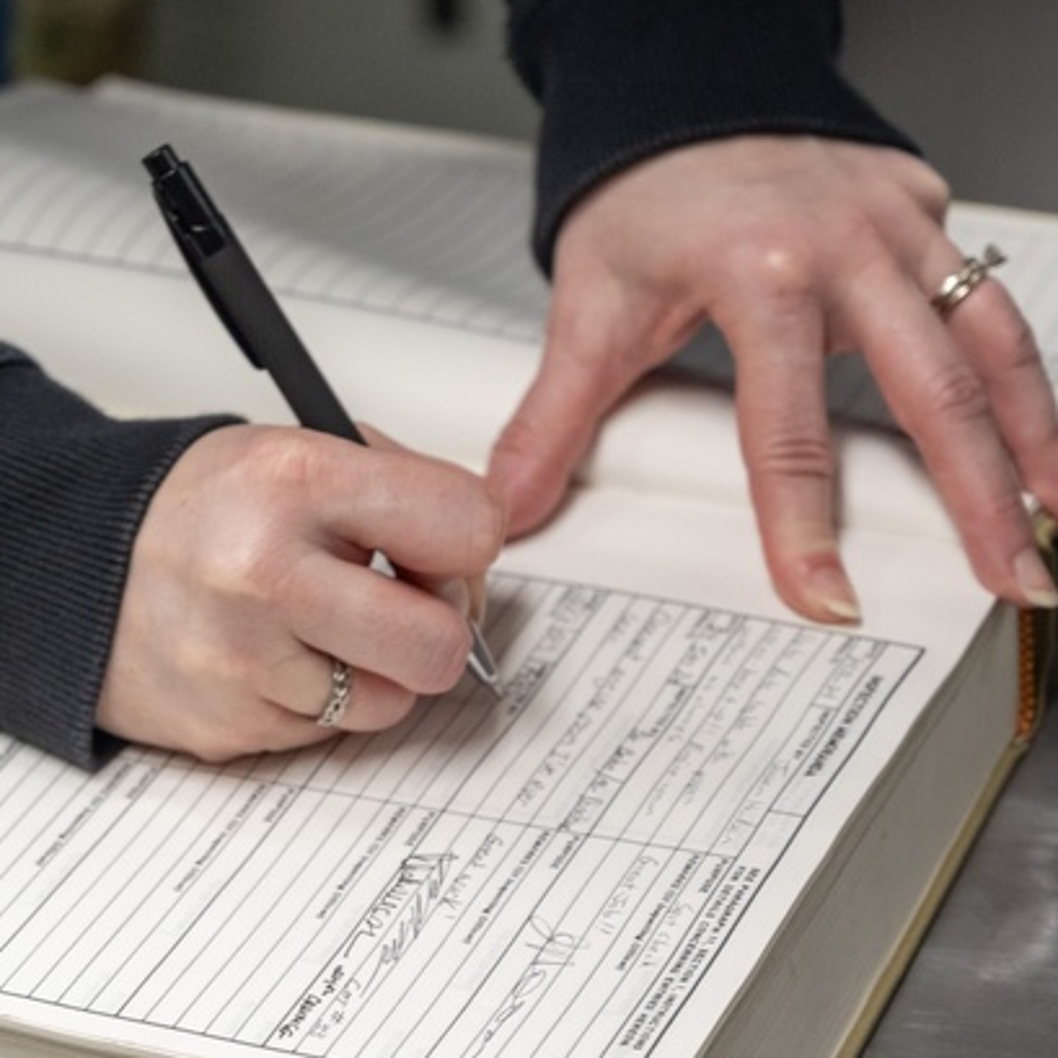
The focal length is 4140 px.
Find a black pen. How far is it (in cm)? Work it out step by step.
Location: (262, 322)
Opposite edges: (148, 156), (500, 684)
Span in pixels = √((500 - 148)² + (684 - 156)²) = 635 px
True span ≈ 13.9 cm
Distance = focal length × true span / span in pixels = 4140 × 13.9 / 635 = 90.6 cm
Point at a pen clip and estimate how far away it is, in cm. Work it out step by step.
Location: (195, 231)
Opposite edges: (161, 146), (252, 366)
Span in pixels = √((252 - 161)² + (366 - 146)²) = 238 px
True span ≈ 5.2 cm
Distance = focal length × true span / span in pixels = 4140 × 5.2 / 238 = 90.5 cm
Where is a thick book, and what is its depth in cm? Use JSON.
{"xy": [236, 924], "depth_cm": 80.4}
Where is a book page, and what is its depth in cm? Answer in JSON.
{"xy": [166, 865], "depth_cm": 82.4}
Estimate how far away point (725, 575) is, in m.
0.90
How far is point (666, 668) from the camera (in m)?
0.87
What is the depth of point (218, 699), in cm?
84.1
